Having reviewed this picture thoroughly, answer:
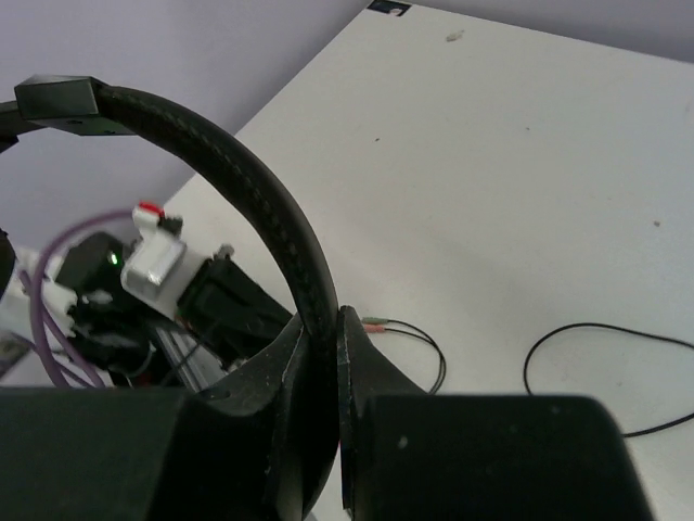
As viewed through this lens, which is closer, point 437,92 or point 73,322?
point 73,322

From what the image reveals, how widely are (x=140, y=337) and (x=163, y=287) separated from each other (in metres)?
0.147

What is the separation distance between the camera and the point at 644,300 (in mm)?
421

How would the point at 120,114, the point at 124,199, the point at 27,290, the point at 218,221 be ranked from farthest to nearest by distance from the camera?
the point at 124,199
the point at 218,221
the point at 27,290
the point at 120,114

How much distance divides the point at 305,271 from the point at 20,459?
0.073 m

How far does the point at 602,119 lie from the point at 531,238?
19.0 cm

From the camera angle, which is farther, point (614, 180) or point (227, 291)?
point (614, 180)

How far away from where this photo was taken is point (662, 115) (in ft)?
1.659

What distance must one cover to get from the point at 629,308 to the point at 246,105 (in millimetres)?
780

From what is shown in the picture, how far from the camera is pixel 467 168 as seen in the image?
587mm

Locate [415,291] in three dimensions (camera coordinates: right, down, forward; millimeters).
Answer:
(86, 30, 531)

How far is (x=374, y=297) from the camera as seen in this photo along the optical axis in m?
0.551

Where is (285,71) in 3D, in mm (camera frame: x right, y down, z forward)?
(-131, -417, 901)

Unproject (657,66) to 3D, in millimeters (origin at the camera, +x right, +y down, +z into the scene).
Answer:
(398, -257, 539)

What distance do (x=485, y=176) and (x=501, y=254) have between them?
124 mm

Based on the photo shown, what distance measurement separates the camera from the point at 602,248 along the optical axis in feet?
1.516

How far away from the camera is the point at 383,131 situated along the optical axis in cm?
69.2

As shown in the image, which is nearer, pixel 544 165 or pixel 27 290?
pixel 27 290

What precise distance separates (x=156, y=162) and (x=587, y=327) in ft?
2.609

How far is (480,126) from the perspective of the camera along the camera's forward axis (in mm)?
613

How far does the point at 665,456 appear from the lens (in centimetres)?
35.9

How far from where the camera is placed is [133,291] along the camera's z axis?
1.045 feet

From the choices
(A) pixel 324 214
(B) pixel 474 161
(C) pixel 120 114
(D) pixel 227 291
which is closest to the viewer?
(C) pixel 120 114
